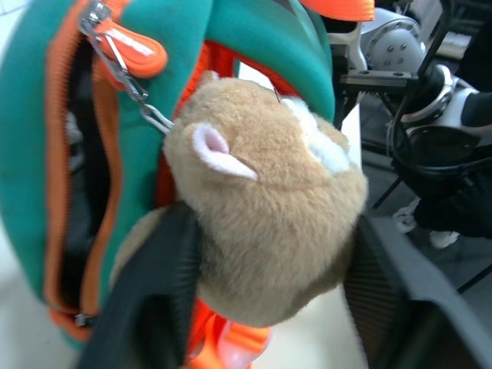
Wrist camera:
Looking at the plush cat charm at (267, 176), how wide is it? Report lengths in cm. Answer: Approx. 4.8 centimeters
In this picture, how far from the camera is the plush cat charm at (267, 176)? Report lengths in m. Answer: Approx. 0.075 meters
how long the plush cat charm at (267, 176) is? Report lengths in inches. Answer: Approx. 2.8 inches
